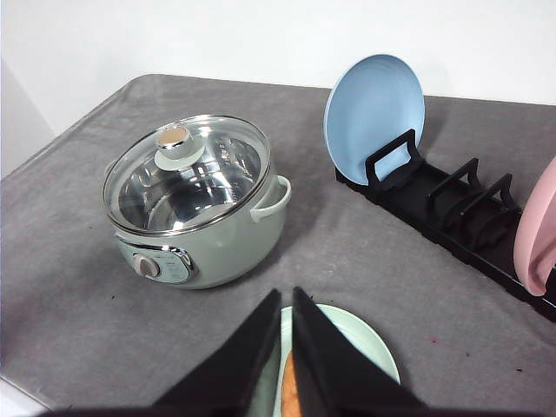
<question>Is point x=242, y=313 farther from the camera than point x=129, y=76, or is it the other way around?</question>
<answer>point x=129, y=76</answer>
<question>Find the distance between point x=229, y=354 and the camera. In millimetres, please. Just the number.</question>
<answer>84</answer>
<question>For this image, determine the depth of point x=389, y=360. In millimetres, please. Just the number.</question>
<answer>440</answer>
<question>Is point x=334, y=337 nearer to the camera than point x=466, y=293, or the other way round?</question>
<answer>point x=334, y=337</answer>
